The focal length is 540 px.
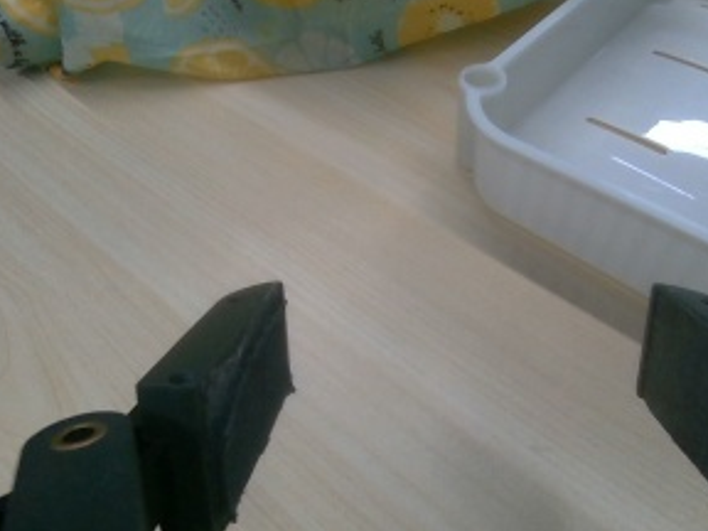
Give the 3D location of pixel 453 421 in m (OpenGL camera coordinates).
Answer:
(0.029, -0.045, -0.150)

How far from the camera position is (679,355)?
82 mm

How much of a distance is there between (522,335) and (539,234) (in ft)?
0.138

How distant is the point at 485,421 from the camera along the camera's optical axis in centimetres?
14.9

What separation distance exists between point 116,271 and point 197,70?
0.360ft

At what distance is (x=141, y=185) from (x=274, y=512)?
0.456ft

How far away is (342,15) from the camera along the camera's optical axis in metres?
0.240

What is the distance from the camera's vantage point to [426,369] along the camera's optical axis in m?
0.160

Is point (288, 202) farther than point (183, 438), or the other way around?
point (288, 202)

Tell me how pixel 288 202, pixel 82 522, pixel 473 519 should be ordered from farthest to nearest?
pixel 288 202 > pixel 473 519 > pixel 82 522

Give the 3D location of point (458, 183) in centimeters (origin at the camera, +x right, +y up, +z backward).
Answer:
(4.1, 3.2, -20.5)

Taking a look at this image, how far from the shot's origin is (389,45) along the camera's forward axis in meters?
0.250

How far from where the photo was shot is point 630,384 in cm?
15.0

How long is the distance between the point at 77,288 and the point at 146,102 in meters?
0.101

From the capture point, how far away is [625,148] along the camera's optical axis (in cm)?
20.7

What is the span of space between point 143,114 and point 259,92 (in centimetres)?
5.1

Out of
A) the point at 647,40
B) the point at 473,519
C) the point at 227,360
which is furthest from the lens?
the point at 647,40

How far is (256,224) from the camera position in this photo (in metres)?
0.202

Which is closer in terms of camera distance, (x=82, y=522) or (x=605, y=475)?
(x=82, y=522)

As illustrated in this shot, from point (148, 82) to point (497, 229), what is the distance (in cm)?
17.9

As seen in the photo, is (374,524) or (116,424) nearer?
(116,424)

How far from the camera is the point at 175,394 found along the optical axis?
6.6 centimetres

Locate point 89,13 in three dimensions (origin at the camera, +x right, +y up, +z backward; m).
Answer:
(-0.114, 0.110, -0.249)
